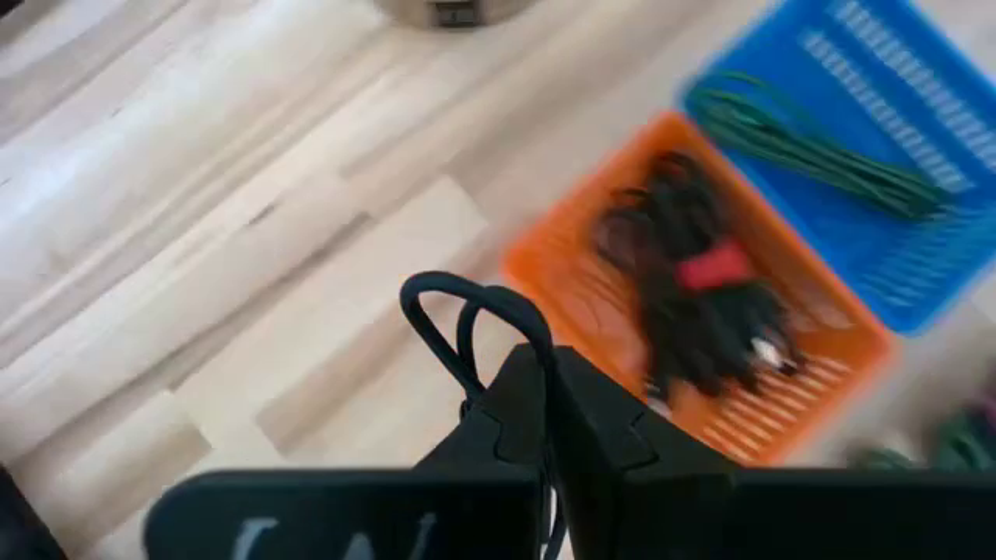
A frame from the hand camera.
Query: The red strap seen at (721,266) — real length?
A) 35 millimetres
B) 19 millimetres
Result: A) 35 millimetres
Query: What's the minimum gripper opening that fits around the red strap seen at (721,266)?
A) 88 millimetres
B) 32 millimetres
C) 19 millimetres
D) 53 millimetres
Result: C) 19 millimetres
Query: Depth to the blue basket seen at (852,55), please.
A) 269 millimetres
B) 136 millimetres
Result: A) 269 millimetres
